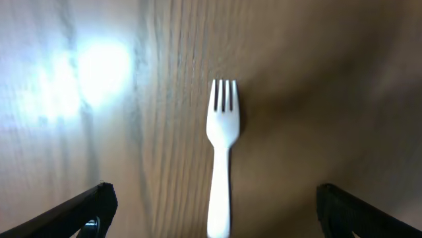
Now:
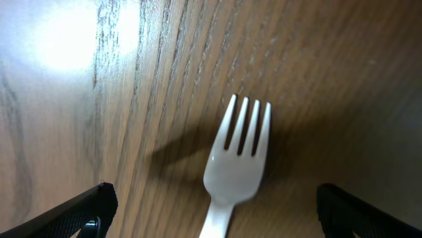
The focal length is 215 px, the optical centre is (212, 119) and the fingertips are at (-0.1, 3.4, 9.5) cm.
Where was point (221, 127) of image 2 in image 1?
[210, 99]
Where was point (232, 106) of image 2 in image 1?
[214, 86]
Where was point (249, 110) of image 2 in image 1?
[224, 86]
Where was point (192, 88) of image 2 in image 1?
[191, 80]
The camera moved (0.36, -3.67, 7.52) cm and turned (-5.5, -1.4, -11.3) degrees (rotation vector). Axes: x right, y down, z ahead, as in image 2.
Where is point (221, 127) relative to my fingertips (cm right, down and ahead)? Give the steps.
In image 1: (210, 99)
Lens distortion: small
With the camera's turn undone = (210, 99) rotated by (5.5, 1.4, 11.3) degrees = (221, 79)
Shift in y = 79 - 127 = -48 px
Pixels from centre = 79 - 119 = -40 px
Depth = (focal length · move down - pixels from centre · move ahead) / shift = (215 · (-3.67) - (-40) · 7.52) / (-48) = (-789.05 - (-300.8)) / (-48) = -488.25 / (-48) = 10.2 cm
Right of the camera = (x - centre x) · depth / focal length = (221 - 212) · 10.2 / 215 = 0.4 cm
Down from the camera = (y - centre y) · depth / focal length = (127 - 119) · 10.2 / 215 = 0.4 cm
From the fingertips = (right, down, depth) - fingertips = (0.4, 0.4, 10.2) - (-0.1, 3.4, 9.5) = (0.5, -3.0, 0.7) cm
If I closed now, would that point be between the fingertips? no
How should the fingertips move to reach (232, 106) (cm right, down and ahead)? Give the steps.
In image 1: (214, 86)
Lens distortion: small
With the camera's turn undone = (214, 86) rotated by (5.5, 1.4, 11.3) degrees = (228, 66)
Shift in y = 66 - 106 = -40 px
Pixels from centre = 66 - 119 = -53 px
Depth = (focal length · move down - pixels from centre · move ahead) / shift = (215 · (-3.67) - (-53) · 7.52) / (-40) = (-789.05 - (-398.56)) / (-40) = -390.49 / (-40) = 9.8 cm
Right of the camera = (x - centre x) · depth / focal length = (232 - 212) · 9.8 / 215 = 0.9 cm
Down from the camera = (y - centre y) · depth / focal length = (106 - 119) · 9.8 / 215 = -0.6 cm
From the fingertips = (right, down, depth) - fingertips = (0.9, -0.6, 9.8) - (-0.1, 3.4, 9.5) = (1.0, -4.0, 0.3) cm
If I closed now, would that point be between the fingertips? no
